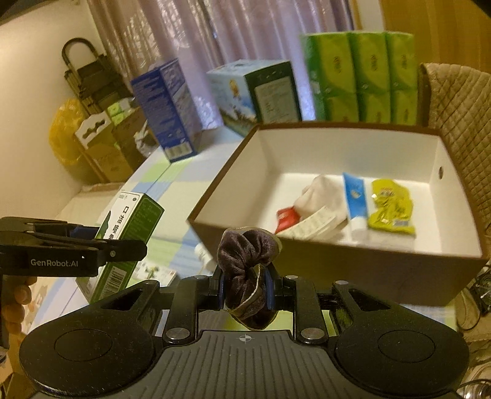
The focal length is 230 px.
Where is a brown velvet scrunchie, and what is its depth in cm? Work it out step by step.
Location: (244, 248)
Endpoints: (244, 325), (250, 227)
Apparent size = √((250 - 244)² + (325 - 227)²) = 98 px
Real size ≈ 5.6 cm
Depth = focal length · real size / apparent size = 230 · 5.6 / 98 = 13.1 cm
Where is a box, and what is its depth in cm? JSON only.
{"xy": [251, 92], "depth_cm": 44.4}
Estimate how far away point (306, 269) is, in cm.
24.0
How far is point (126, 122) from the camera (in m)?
1.183
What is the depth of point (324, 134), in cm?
36.6
